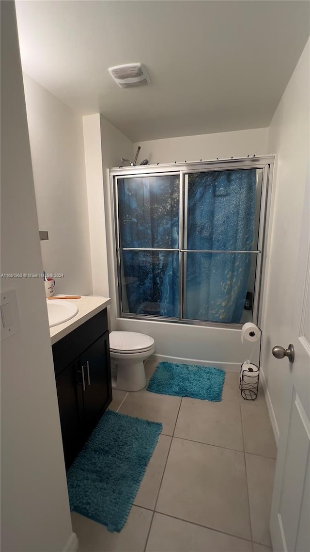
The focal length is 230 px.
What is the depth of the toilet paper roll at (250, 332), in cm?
192.8
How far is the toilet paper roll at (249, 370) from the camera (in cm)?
198.3
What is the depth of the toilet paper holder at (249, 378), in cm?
197.7
